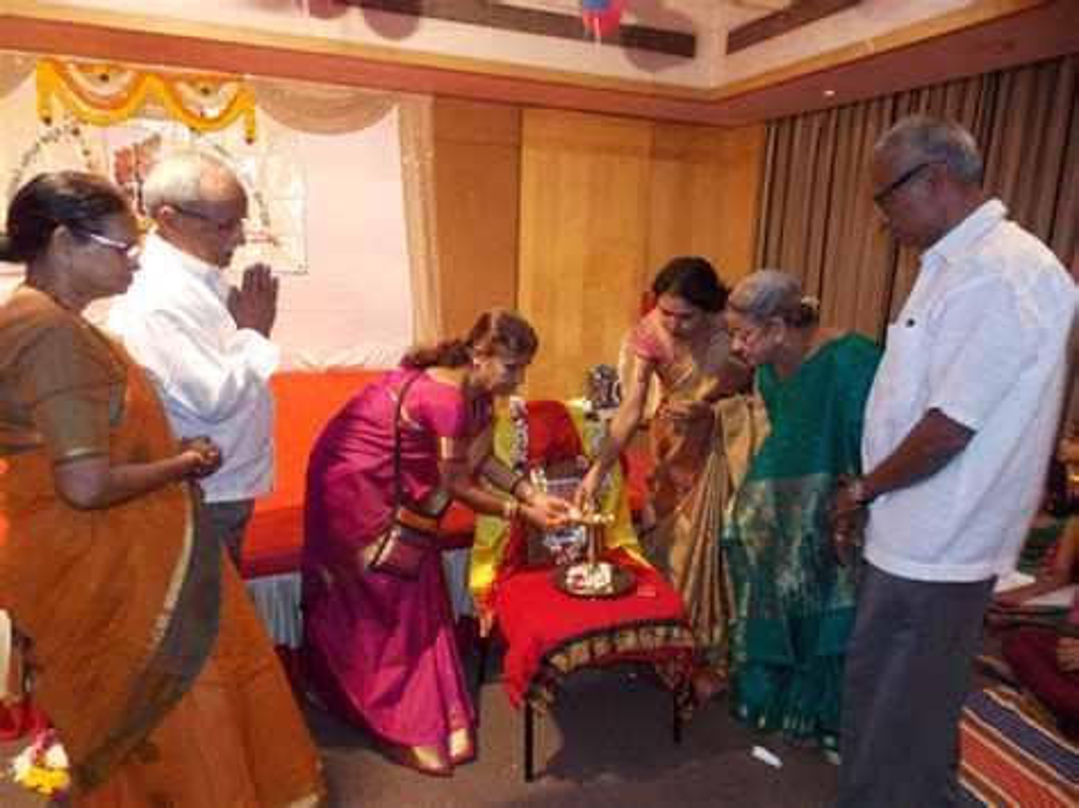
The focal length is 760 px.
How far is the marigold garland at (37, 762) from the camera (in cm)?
189.1
